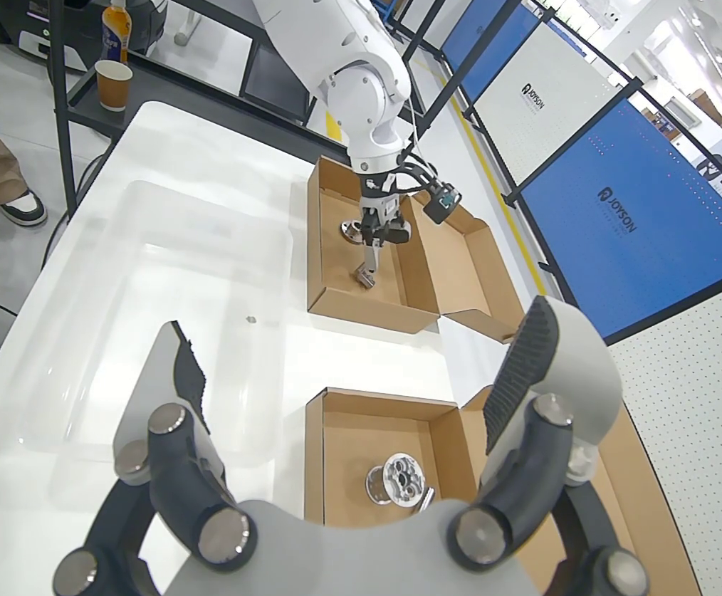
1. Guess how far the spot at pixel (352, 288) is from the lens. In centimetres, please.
57.8 cm
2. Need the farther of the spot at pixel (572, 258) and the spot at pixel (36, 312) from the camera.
the spot at pixel (572, 258)
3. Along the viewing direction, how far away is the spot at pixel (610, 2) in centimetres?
302.2 cm
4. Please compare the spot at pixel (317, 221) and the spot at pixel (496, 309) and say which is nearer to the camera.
the spot at pixel (317, 221)
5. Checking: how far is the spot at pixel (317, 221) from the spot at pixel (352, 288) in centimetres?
12.5 cm
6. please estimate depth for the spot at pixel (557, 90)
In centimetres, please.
254.9 cm
